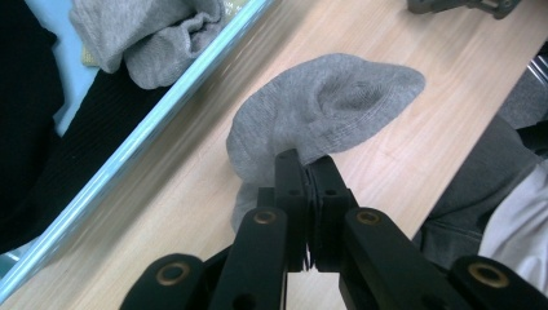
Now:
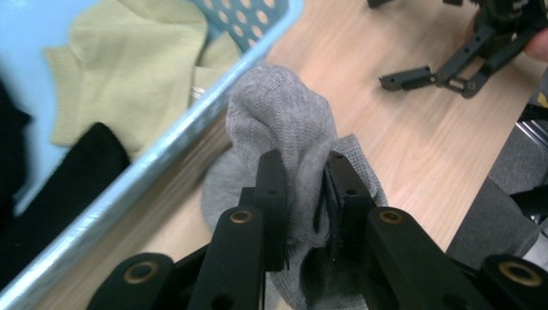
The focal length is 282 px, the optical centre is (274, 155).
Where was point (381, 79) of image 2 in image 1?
[409, 0]
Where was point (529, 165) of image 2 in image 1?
[531, 106]
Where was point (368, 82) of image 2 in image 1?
[395, 3]
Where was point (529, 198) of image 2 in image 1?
[531, 132]
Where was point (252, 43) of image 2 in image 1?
out of view
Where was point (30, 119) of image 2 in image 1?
[57, 39]
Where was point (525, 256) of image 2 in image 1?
[521, 183]
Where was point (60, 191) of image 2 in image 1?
[100, 110]
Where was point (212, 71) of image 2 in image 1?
out of view
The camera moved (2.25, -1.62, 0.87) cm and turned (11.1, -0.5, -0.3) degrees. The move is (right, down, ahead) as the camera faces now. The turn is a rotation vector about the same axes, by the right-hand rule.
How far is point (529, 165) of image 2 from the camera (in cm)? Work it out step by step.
Same point in image 1: (531, 106)
Lens distortion: small
Corrected for the turn = (531, 106) rotated by (-11.1, 0.5, 0.3) degrees = (532, 162)
Parallax in x = 532 - 529 = 3 px, too small to triangulate
Depth: about 112.4 cm
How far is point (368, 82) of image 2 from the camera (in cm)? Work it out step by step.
Same point in image 1: (395, 3)
Lens distortion: small
Corrected for the turn = (395, 3) rotated by (-11.1, 0.5, 0.3) degrees = (389, 68)
Parallax in x = 389 - 368 = 21 px
Pixels from centre = 389 - 274 = 115 px
Depth = (focal length * move right - pixels from centre * move ahead) / parallax = (282 * 2.25 - 115 * 0.87) / 21 = (634.5 - 100.05) / 21 = 534.45 / 21 = 25.5 cm
